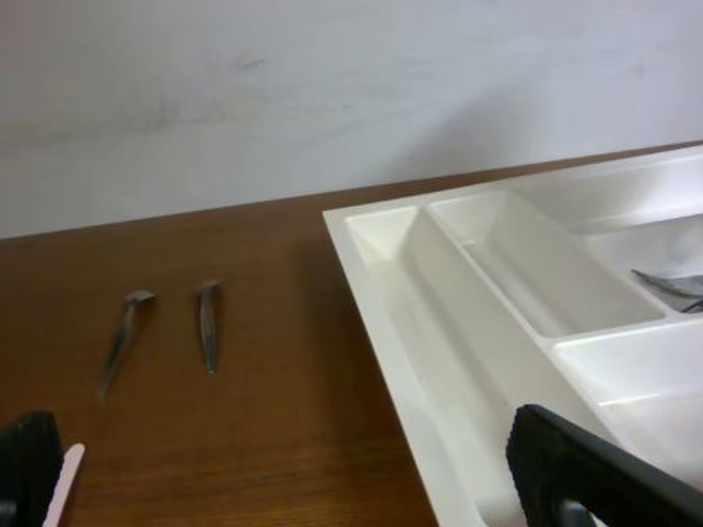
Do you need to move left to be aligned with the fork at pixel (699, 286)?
No
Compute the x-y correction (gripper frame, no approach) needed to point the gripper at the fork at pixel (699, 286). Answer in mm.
It's 312 millimeters right and 100 millimeters down in the gripper's frame.
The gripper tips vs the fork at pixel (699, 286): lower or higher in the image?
The gripper tips are lower in the image.
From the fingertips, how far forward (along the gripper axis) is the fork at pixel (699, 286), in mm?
Estimated 245 millimeters.
